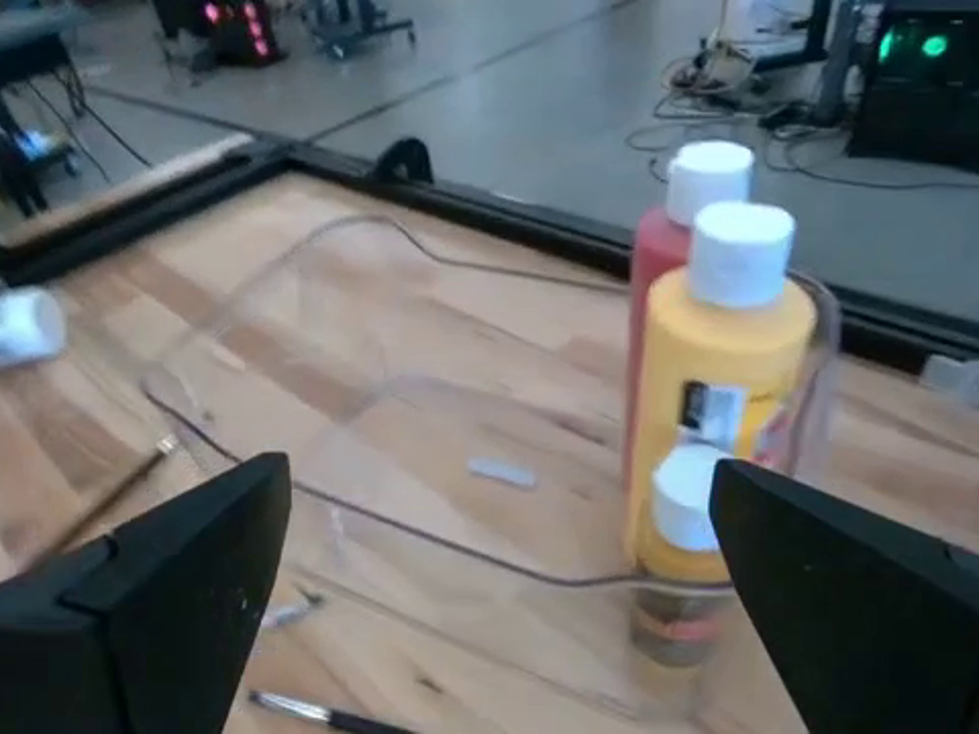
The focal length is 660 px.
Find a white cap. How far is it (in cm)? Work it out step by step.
Location: (741, 245)
Endpoints: (731, 306), (748, 205)
Apparent size = √((748 - 731)² + (306 - 205)²) = 102 px
True size ≈ 3.0 cm
Depth = focal length × true size / apparent size = 660 × 3.0 / 102 = 19.4 cm
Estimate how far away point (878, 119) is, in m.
2.33
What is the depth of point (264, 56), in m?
4.67
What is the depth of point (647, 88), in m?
3.34
